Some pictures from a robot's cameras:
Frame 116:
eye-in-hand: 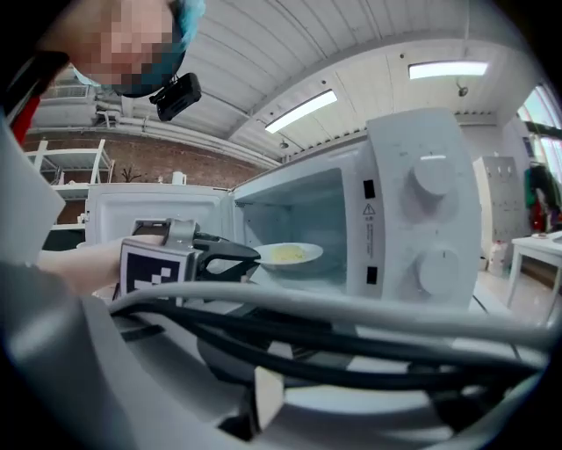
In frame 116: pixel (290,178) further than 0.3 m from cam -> Nope.
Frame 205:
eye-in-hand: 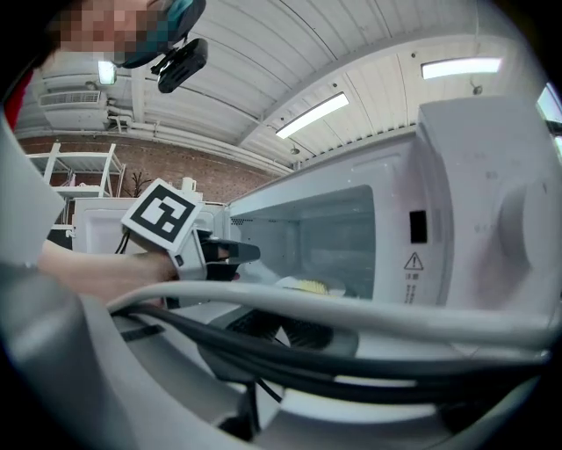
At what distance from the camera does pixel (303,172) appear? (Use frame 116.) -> 0.177 m.
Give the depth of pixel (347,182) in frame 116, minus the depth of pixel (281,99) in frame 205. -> -1.252 m.
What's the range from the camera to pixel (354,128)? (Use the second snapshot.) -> 1.918 m.
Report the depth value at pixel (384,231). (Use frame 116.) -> 0.101 m.
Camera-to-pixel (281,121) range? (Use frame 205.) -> 1.853 m.
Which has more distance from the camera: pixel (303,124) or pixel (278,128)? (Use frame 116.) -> Pixel (303,124).
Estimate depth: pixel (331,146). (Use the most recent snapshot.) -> 2.520 m.
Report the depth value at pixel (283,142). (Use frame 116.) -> 2.171 m.
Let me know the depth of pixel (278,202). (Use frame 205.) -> 0.165 m.
